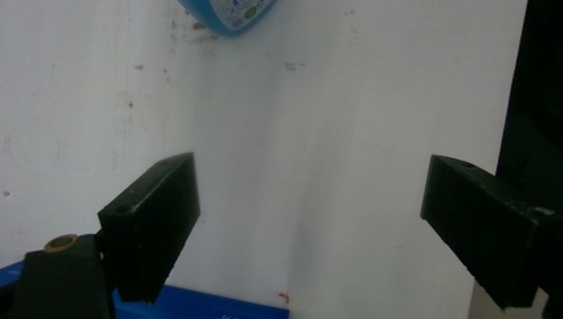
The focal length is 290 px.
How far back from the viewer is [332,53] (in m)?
0.22

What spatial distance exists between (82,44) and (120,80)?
0.147 ft

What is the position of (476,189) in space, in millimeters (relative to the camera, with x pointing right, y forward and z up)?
(53, 79, -8)

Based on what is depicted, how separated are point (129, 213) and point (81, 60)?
0.802 ft

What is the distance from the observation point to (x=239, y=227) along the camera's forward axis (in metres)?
0.24

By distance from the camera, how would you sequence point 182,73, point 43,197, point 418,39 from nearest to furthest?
point 418,39, point 182,73, point 43,197

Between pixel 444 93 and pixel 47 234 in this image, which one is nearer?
pixel 444 93

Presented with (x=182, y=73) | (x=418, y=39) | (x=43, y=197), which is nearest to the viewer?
(x=418, y=39)

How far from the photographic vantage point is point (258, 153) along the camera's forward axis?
0.761ft

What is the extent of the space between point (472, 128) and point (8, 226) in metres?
0.41

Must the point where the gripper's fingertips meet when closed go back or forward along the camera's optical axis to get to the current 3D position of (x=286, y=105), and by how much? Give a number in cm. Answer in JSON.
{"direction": "forward", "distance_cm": 11.3}

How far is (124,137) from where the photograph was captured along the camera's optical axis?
0.801 feet

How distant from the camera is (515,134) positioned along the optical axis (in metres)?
0.30

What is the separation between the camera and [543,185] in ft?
0.96

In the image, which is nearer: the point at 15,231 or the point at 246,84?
the point at 246,84

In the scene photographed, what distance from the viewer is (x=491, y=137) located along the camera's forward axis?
0.21 meters

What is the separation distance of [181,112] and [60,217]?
150 mm

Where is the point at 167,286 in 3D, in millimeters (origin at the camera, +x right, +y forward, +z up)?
(-99, 250, -110)

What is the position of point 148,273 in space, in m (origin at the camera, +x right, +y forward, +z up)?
(-0.032, 0.069, -0.027)

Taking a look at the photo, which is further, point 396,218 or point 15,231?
point 15,231

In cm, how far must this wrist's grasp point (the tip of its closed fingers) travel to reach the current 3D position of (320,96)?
12.5

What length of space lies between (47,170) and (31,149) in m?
0.02

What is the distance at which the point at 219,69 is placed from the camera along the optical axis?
230mm

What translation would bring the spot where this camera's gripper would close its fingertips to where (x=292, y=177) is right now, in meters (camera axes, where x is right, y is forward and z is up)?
(-0.001, 0.117, -0.007)

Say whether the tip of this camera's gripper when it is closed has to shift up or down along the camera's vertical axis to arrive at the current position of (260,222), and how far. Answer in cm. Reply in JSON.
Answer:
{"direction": "down", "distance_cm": 4.4}

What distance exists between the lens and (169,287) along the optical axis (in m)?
0.25

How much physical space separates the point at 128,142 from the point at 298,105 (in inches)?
5.80
